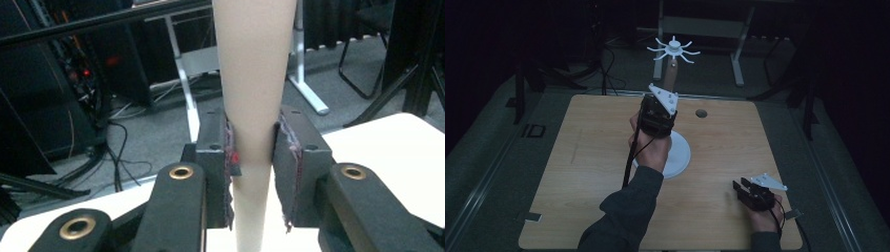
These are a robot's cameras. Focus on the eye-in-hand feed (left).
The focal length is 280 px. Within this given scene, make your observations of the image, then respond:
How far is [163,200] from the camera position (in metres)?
0.06

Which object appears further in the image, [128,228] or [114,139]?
[114,139]

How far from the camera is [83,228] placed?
6.1 cm

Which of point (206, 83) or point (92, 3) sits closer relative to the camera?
point (92, 3)

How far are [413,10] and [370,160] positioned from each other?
107.9cm

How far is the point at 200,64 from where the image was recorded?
1.64 m

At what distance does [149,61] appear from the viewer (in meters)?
2.02

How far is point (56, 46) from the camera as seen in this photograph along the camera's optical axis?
1.58m

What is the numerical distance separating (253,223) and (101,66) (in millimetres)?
1954

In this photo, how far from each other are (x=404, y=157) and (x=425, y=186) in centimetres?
6.6

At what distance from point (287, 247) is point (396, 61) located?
133.4 cm

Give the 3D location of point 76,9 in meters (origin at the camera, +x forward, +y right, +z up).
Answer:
(1.638, -0.871, 0.691)

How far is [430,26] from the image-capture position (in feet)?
3.90

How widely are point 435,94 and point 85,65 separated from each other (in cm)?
210.2

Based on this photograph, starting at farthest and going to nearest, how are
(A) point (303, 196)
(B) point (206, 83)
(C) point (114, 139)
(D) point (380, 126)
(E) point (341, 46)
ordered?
(E) point (341, 46)
(B) point (206, 83)
(C) point (114, 139)
(D) point (380, 126)
(A) point (303, 196)

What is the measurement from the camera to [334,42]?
2336 mm

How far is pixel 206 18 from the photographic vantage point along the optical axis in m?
1.69

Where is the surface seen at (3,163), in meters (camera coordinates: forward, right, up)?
(1.371, -1.076, -0.184)

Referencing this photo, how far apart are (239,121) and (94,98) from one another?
70.81 inches

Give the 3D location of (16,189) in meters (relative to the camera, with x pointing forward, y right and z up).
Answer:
(1.348, -0.993, -0.305)

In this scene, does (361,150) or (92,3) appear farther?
(92,3)

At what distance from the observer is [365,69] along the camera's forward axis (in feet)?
6.62

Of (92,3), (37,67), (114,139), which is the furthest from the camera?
(114,139)
